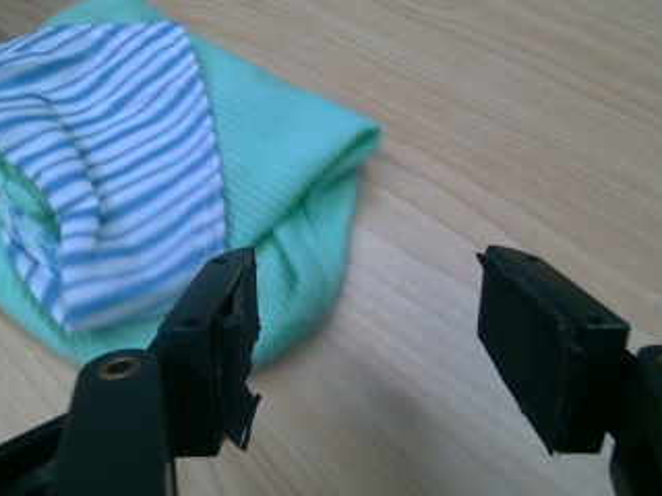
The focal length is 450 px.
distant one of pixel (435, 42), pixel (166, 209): pixel (435, 42)
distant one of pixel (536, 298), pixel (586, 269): pixel (586, 269)
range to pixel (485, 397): 13.5 centimetres
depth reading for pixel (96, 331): 13.8 centimetres
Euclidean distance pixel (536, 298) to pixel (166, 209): 11.7 centimetres
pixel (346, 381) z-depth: 13.8 centimetres
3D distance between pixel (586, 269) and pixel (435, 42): 13.2 centimetres
